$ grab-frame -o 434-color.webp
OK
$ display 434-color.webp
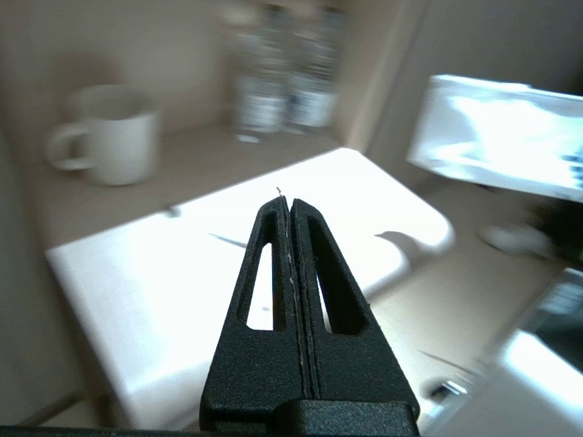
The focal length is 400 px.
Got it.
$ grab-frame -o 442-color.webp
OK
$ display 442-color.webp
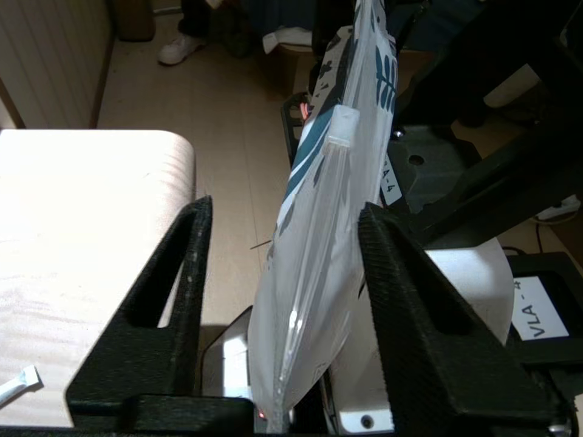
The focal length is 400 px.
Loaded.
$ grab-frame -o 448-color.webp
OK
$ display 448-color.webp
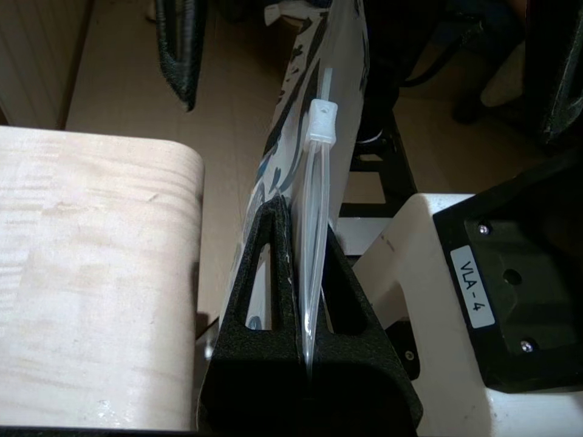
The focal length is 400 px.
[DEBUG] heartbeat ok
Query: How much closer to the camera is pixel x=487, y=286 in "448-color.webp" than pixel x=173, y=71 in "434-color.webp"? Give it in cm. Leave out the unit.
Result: 35.4
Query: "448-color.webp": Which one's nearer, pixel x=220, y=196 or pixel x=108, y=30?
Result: pixel x=220, y=196
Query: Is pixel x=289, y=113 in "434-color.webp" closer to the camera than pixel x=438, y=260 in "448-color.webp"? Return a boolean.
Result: False
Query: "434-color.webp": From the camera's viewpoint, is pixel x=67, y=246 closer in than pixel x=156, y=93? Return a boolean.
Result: True
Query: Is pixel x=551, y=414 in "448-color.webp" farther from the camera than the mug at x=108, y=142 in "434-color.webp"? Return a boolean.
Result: False
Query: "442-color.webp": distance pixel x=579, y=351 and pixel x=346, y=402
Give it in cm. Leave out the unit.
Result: 23.2
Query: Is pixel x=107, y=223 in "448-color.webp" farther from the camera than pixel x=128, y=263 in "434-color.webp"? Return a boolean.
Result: False
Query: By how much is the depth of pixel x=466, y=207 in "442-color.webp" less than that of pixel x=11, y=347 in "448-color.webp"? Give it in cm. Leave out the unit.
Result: 6.3
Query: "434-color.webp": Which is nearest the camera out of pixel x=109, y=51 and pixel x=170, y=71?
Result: pixel x=109, y=51
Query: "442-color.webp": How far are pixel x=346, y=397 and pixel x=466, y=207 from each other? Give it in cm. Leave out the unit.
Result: 22.9
